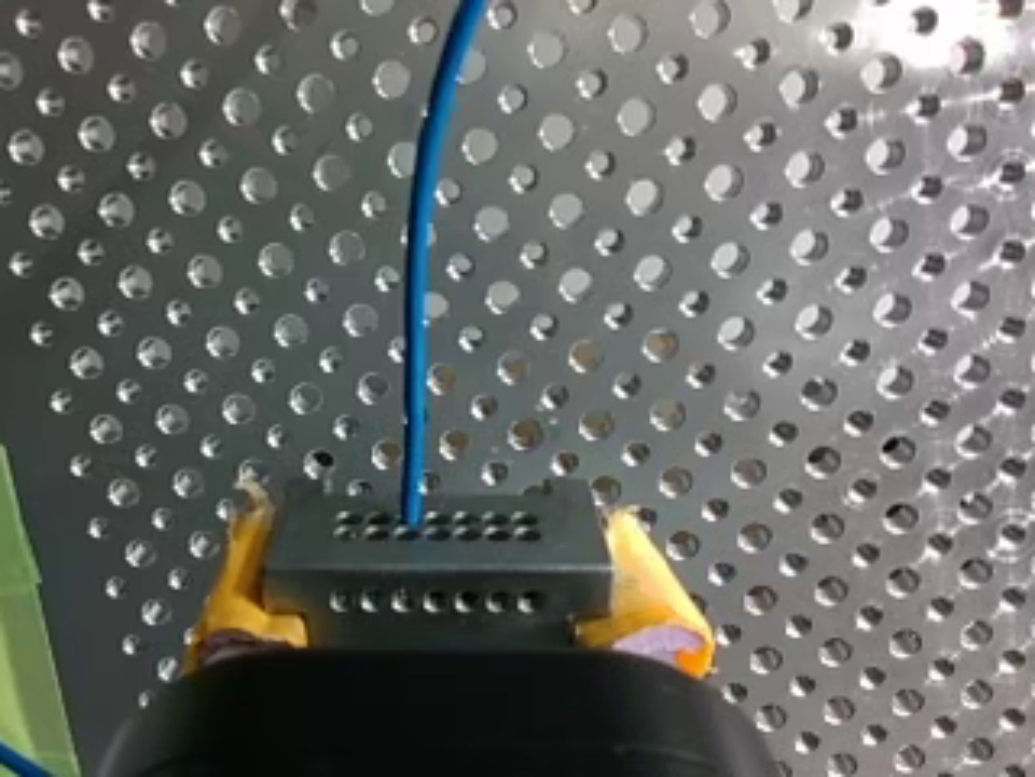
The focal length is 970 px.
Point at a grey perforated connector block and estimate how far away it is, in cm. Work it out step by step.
Position in the image: (486, 577)
Edges: (266, 567), (609, 563)
Apparent size = √((609 − 266)² + (567 − 563)²) = 343 px
Real size ≈ 4.0 cm
Distance = focal length × real size ÷ apparent size = 970 × 4.0 ÷ 343 = 11.3 cm
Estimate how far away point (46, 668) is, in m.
0.311
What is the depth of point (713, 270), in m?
0.259
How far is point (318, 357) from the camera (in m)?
0.274
